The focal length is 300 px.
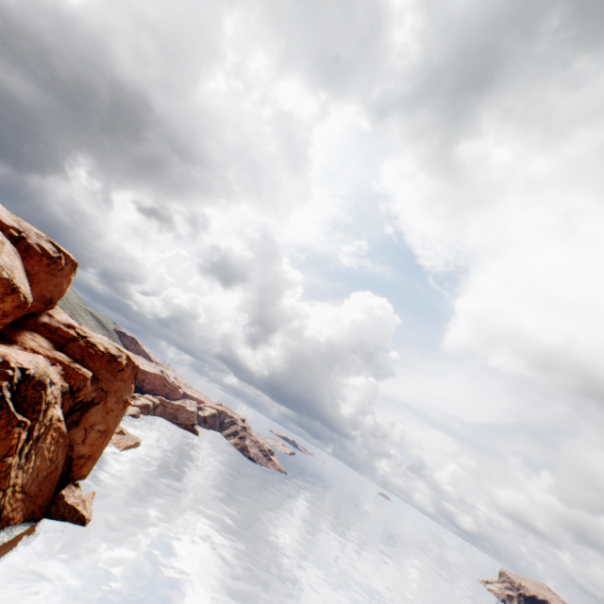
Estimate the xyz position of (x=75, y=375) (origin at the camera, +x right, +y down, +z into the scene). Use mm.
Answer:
(-33092, 10664, 44031)

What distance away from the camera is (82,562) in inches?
1334

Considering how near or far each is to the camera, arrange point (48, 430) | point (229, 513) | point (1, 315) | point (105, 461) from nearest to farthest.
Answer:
1. point (1, 315)
2. point (48, 430)
3. point (105, 461)
4. point (229, 513)

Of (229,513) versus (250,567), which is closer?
(250,567)

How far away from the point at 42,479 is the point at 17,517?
4348 mm

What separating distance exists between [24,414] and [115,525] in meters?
23.4

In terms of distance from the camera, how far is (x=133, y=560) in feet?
126

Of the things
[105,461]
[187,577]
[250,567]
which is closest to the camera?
[187,577]

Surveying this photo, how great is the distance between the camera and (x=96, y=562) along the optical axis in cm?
3497

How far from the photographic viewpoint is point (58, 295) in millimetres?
44469

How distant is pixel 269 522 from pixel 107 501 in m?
43.6

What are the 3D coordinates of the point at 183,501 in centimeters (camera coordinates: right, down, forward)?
(-2381, 4013, 6072)

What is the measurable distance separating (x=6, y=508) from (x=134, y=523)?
18.7 meters

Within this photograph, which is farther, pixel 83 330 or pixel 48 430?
pixel 83 330

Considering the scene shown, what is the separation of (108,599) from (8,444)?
62.4 ft

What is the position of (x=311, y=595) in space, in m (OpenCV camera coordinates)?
(1.78, 52.70, 54.31)

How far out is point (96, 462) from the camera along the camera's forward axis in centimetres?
5612

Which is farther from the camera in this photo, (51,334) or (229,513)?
(229,513)

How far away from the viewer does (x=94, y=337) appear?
2026 inches

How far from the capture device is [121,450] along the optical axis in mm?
66938

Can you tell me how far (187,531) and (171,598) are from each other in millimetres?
16185

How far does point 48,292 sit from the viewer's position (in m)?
42.3

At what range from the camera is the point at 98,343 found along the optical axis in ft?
166
